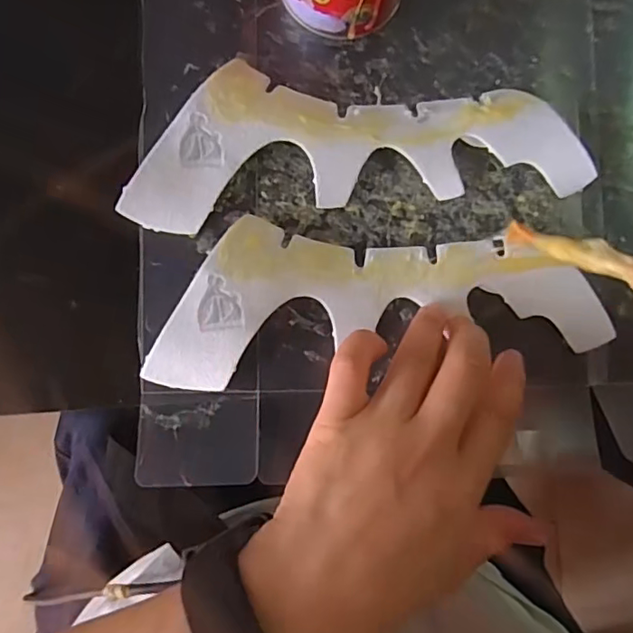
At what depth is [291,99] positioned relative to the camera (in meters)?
0.273

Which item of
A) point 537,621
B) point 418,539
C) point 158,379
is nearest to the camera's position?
point 418,539

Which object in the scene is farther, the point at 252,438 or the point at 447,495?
the point at 252,438

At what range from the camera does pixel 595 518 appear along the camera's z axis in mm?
1010

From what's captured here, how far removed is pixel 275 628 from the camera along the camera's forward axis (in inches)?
7.60

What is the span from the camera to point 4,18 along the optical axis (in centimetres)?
28.9

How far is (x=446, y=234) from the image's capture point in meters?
0.280

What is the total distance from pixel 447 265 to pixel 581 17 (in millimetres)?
150

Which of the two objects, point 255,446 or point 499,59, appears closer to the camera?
point 255,446

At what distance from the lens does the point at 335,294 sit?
267 mm

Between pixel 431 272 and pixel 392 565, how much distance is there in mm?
138

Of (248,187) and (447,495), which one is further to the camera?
(248,187)

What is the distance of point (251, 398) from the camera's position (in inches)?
10.57

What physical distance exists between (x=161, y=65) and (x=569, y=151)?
0.203m

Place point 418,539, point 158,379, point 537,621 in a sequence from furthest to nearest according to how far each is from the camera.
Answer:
point 537,621
point 158,379
point 418,539

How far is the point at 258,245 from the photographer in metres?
0.261

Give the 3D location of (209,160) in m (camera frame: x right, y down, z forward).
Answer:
(-0.051, -0.074, 0.264)

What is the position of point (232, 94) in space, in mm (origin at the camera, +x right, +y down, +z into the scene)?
(-40, -107, 267)

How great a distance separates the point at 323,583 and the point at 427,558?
0.131 feet

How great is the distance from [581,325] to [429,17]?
17.3 cm

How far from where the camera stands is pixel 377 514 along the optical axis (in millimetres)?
204

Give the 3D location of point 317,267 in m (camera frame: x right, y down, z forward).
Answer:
(0.001, -0.024, 0.266)

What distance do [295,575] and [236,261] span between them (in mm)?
136
